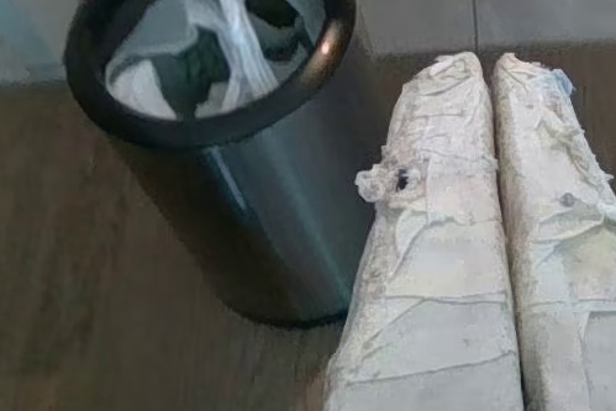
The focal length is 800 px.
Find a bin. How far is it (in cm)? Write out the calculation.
Position in the image: (247, 170)
Edge pixels: (121, 156), (373, 98)
Size in pixels = √((373 - 121)² + (156 - 98)²) = 259 px
Real size ≈ 18.1 cm
Distance = focal length · real size / size in pixels = 800 · 18.1 / 259 = 55.9 cm
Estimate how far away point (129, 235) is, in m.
0.853
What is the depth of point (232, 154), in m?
0.521
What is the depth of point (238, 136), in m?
0.510
